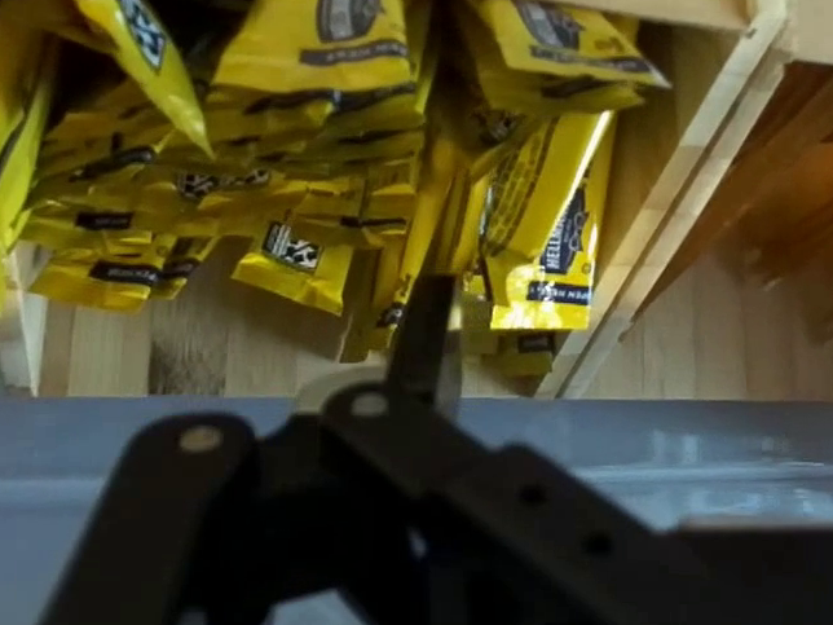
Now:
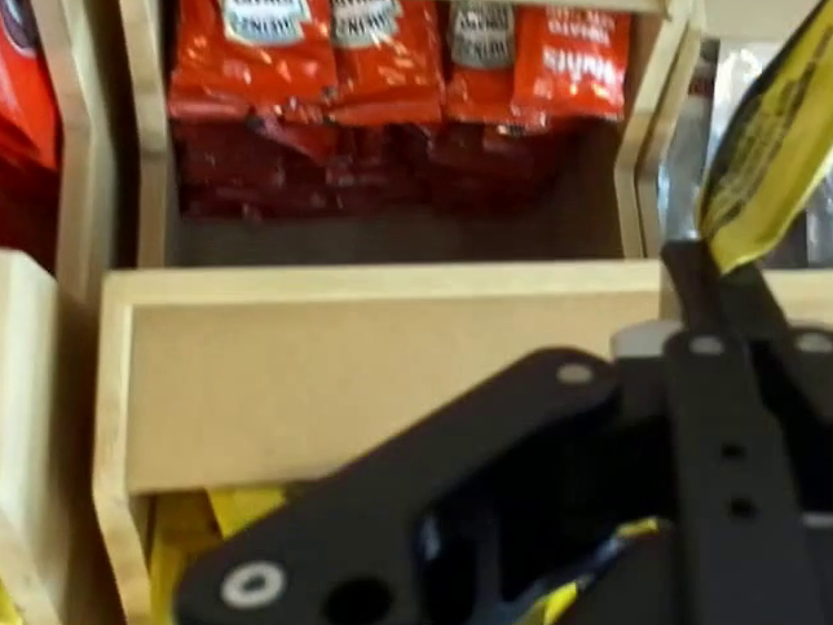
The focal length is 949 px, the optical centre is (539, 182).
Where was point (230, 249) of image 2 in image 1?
out of view
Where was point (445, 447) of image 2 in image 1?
on the gripper
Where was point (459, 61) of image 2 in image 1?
out of view
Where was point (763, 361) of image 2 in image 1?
on the gripper
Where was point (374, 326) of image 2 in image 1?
out of view
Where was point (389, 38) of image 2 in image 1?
out of view
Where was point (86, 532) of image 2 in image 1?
out of view
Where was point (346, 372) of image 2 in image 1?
out of view
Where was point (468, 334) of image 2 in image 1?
out of view
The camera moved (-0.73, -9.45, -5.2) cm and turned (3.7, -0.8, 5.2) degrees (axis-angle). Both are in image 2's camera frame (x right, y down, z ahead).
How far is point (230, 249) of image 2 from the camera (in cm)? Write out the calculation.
Match in image 1: out of view, so can't triangulate
Depth by eye ≈ 34.9 cm
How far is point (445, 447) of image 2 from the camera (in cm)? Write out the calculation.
Match in image 1: it moves with the camera, so can't triangulate
Depth by eye ≈ 10.5 cm
